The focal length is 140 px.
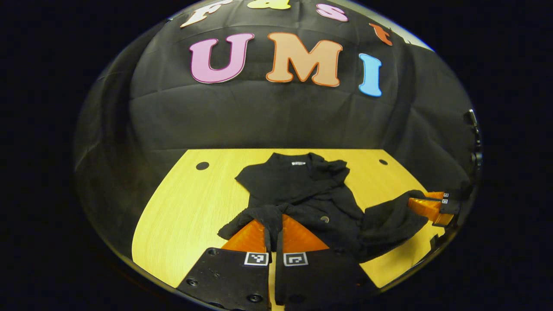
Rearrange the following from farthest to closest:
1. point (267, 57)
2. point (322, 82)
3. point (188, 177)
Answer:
point (322, 82)
point (267, 57)
point (188, 177)

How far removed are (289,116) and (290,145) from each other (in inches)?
6.27

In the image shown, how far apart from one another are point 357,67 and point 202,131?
83.8 centimetres

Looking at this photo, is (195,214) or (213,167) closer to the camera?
(195,214)

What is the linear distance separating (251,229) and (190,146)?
0.63 metres

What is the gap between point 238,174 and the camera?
0.41m

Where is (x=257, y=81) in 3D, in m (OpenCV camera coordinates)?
(-0.078, -0.357, 0.484)

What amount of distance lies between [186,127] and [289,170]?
0.52 meters

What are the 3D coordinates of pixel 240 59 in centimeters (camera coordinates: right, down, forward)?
(-14.8, -46.1, 41.4)

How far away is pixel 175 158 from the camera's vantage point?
22.72 inches

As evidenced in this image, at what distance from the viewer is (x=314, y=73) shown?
0.48m

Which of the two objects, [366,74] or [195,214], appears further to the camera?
[366,74]

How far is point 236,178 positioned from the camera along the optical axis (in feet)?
1.22

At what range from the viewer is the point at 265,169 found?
15.47 inches

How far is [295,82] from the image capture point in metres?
0.50

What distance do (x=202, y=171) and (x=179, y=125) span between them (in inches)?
12.74

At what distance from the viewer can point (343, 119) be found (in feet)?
1.93

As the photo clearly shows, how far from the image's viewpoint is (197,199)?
0.996ft

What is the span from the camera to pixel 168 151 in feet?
1.81

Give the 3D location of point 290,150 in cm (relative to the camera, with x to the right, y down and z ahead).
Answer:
(6.1, -3.4, 61.2)

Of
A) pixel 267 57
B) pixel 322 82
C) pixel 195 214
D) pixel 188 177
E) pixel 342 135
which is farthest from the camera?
pixel 342 135

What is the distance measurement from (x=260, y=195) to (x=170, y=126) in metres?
0.58

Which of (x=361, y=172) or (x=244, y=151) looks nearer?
(x=361, y=172)
